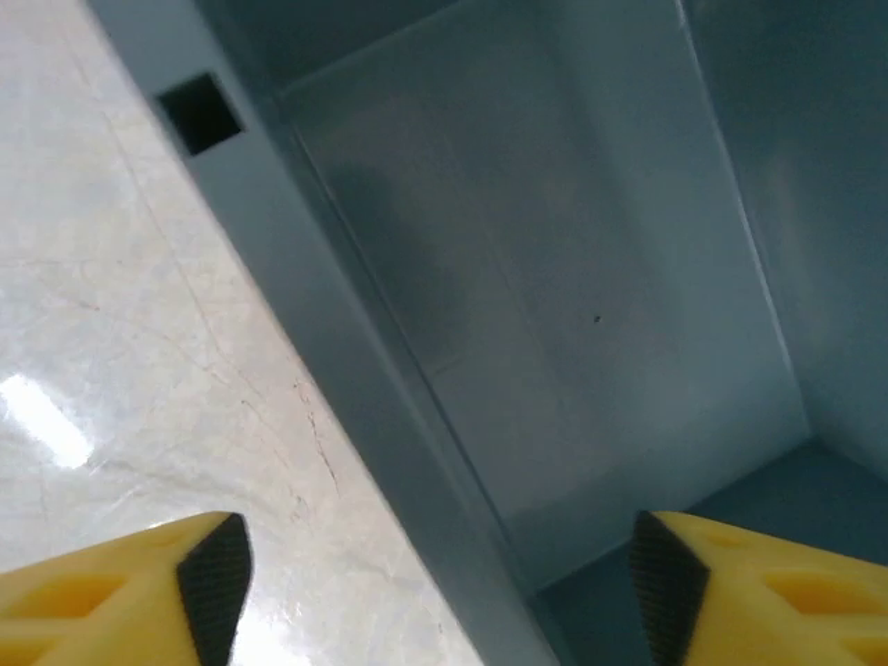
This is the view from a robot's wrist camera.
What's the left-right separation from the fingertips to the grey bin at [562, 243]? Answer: Right by 4.3 centimetres.
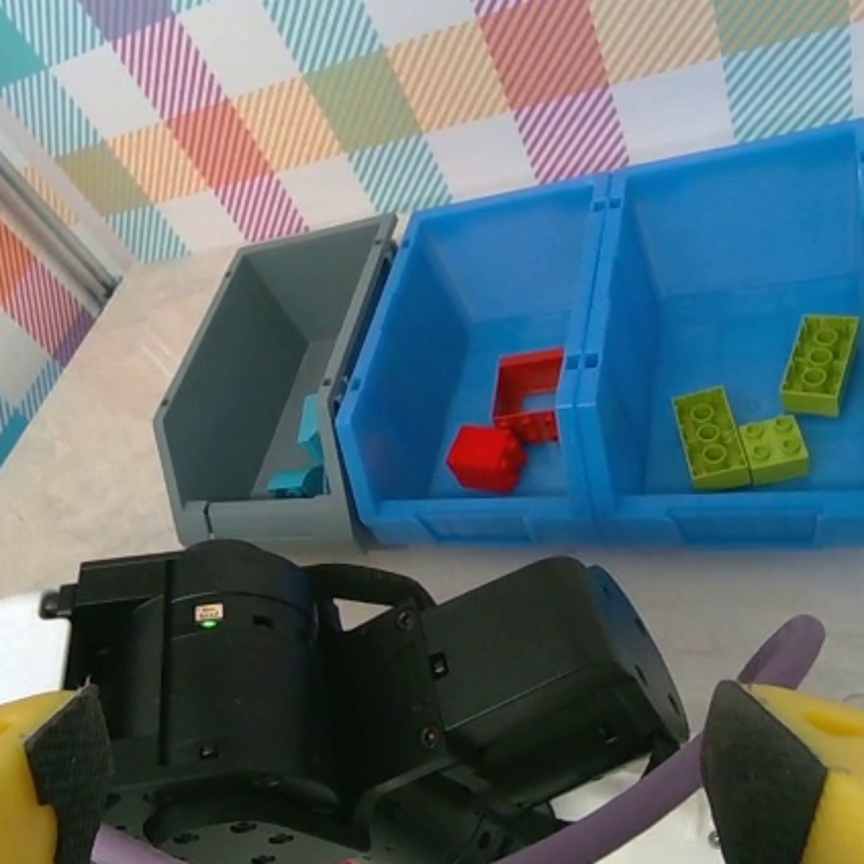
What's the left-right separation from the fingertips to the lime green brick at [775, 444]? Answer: Right by 21.8 centimetres.
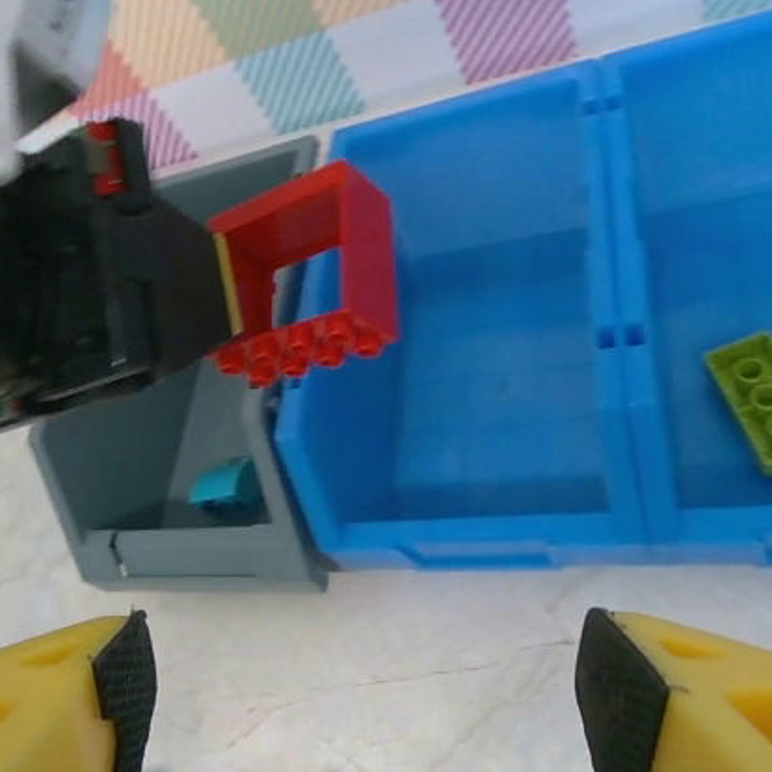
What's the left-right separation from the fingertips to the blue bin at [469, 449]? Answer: Right by 6.3 centimetres.
